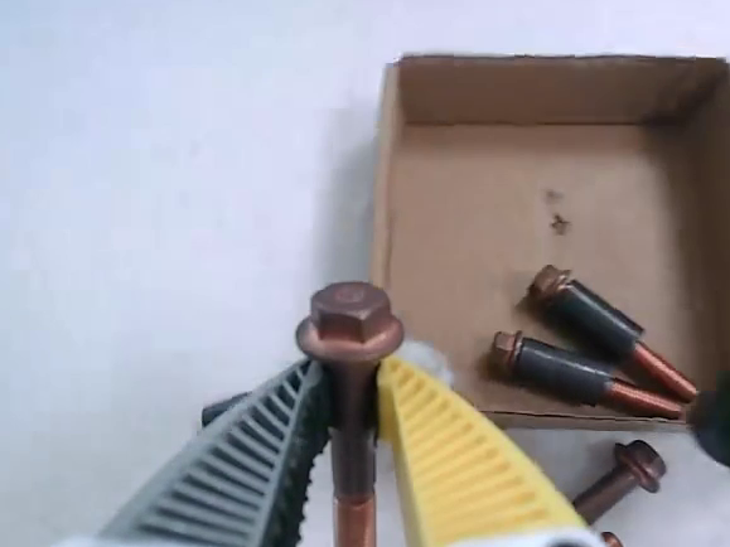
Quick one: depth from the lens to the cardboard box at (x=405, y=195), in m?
Approximately 0.278 metres.
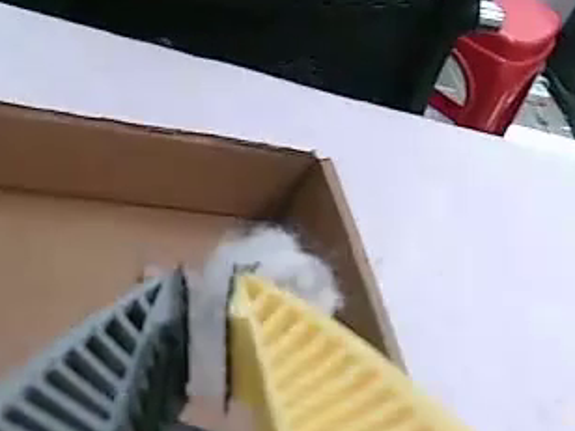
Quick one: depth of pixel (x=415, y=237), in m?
Approximately 0.405 metres.
